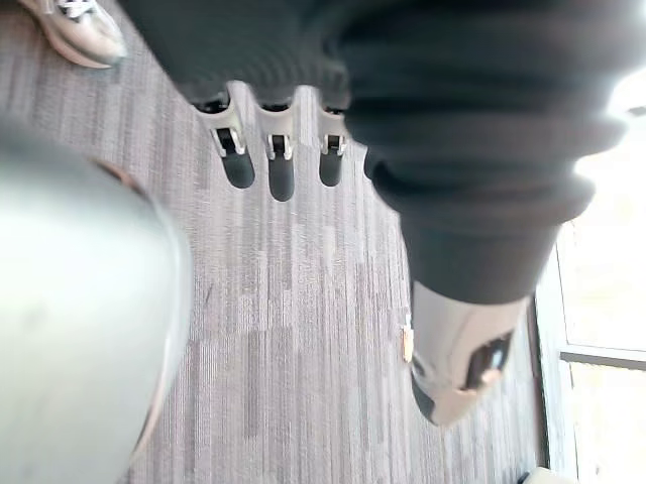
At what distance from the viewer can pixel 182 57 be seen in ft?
0.319

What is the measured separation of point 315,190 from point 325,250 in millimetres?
171

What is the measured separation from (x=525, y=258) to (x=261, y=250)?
0.698 m

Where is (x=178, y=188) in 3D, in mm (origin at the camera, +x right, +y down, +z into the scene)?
(-304, -123, 618)

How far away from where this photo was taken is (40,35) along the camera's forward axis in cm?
49.6

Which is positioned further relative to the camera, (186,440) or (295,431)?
(295,431)

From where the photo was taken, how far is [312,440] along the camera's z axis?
0.775 meters

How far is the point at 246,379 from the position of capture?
68.1cm

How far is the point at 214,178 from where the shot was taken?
669mm

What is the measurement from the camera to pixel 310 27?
54 millimetres

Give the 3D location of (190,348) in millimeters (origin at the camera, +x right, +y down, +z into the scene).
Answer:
(-277, 199, 612)

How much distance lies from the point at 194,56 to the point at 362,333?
0.891m

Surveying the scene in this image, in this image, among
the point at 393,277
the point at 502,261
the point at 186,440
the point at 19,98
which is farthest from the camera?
the point at 393,277

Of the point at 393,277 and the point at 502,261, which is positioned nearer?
the point at 502,261

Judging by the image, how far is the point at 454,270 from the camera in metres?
0.068

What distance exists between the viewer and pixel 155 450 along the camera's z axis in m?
0.558

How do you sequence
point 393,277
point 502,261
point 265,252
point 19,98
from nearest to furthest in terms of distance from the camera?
1. point 502,261
2. point 19,98
3. point 265,252
4. point 393,277

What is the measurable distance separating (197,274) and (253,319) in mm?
163

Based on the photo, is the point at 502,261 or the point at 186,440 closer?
the point at 502,261

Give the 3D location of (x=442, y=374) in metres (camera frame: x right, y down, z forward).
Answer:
(0.033, 0.036, 0.088)

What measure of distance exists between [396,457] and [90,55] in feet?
4.077

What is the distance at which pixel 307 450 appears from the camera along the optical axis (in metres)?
0.761

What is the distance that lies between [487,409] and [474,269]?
5.182 feet
